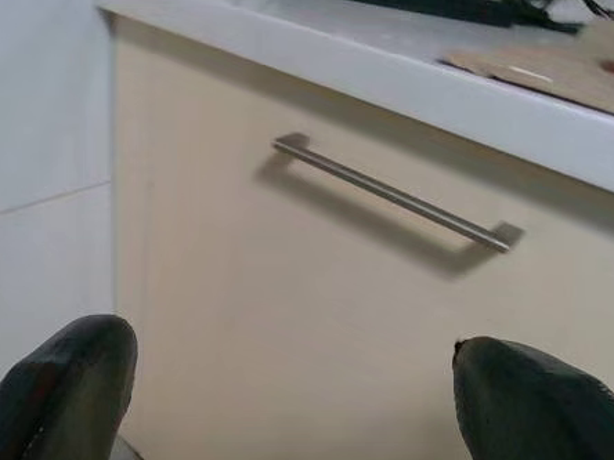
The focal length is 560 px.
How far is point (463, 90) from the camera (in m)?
0.35
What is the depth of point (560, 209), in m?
0.34
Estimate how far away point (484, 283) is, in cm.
39.8
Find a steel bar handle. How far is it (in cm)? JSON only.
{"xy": [396, 194], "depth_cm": 39.6}
